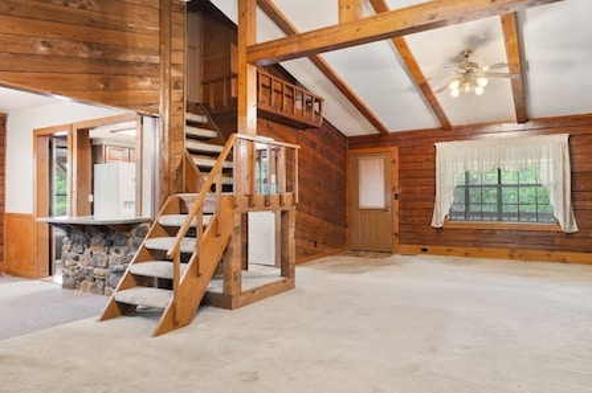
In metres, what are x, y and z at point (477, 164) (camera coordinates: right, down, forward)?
(3.22, -0.56, 6.71)

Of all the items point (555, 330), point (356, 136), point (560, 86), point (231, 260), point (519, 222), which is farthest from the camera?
point (356, 136)

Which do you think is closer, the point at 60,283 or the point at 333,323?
the point at 333,323

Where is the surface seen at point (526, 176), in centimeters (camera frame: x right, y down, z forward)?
(403, -35, 653)

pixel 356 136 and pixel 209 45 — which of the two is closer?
pixel 209 45

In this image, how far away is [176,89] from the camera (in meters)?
4.59

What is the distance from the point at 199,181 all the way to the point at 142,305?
5.17 ft

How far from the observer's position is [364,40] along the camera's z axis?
3.73 metres

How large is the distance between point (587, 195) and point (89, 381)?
271 inches

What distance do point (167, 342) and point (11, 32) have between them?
2.69m

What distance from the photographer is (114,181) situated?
5314 mm

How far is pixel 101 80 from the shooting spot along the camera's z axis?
13.1ft

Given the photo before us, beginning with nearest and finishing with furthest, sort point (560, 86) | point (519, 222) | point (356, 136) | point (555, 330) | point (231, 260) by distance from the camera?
point (555, 330) → point (231, 260) → point (560, 86) → point (519, 222) → point (356, 136)

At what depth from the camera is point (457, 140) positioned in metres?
7.00

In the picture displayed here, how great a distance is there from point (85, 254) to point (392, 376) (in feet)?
13.7

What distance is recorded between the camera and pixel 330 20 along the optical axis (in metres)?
5.03

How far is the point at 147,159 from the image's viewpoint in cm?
464

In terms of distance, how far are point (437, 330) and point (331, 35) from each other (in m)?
2.85

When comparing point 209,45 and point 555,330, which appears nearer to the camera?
point 555,330

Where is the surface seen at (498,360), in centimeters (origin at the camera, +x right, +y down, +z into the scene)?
(131, 106, 240)

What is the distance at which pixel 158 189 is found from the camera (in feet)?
14.7

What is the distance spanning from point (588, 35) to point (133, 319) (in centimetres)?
560

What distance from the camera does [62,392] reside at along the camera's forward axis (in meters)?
2.26
